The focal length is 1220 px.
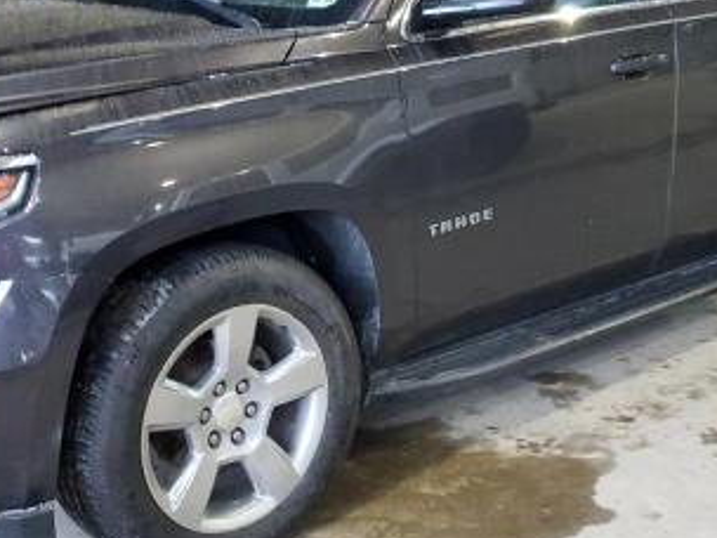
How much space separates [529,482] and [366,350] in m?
0.58

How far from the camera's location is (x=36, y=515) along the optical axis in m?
2.46

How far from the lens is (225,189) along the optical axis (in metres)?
2.55

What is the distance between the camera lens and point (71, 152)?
7.63 feet

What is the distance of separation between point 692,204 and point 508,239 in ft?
2.85

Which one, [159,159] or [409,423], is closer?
[159,159]

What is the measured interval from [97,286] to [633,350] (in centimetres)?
226

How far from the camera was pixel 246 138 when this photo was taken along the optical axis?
259 cm

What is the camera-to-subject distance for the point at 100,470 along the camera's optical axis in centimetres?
251

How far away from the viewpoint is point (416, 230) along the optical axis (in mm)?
2976

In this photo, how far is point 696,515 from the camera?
3.03 meters

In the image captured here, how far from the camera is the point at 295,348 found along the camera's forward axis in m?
2.83

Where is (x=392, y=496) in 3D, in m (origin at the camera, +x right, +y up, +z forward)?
(0.09, -0.59, 3.17)

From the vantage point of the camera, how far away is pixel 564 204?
3.33 m

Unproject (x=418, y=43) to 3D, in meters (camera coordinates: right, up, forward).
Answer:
(0.14, 0.55, 2.93)

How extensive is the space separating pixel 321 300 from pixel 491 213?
573 millimetres

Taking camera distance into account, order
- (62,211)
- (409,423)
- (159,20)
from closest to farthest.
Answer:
(62,211)
(159,20)
(409,423)

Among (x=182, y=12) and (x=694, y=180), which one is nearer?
(x=182, y=12)

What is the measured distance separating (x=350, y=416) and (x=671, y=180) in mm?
1327

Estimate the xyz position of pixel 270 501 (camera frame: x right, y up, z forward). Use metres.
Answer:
(-0.21, -0.54, 2.86)

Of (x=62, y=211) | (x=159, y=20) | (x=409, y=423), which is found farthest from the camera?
(x=409, y=423)

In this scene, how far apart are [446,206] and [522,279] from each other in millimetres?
401

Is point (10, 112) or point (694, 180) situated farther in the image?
point (694, 180)
